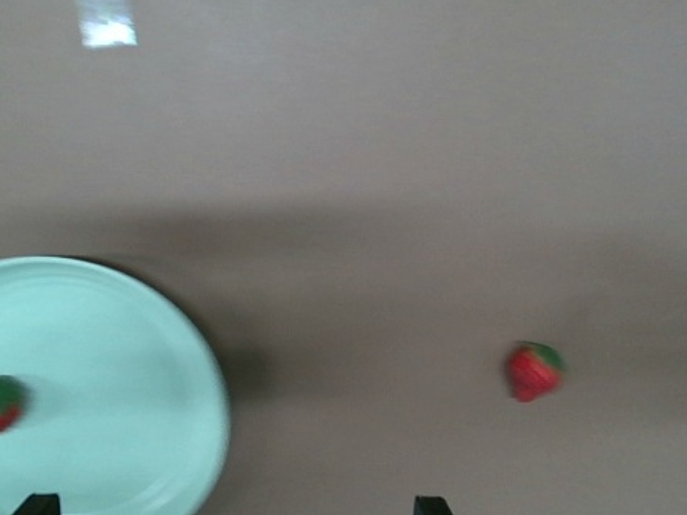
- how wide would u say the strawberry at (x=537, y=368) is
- Something like 3.5 centimeters.
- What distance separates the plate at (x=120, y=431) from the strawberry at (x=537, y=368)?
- It's about 26.2 centimeters.
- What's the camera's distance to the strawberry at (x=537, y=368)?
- The strawberry at (x=537, y=368) sits about 36.9 centimeters away.
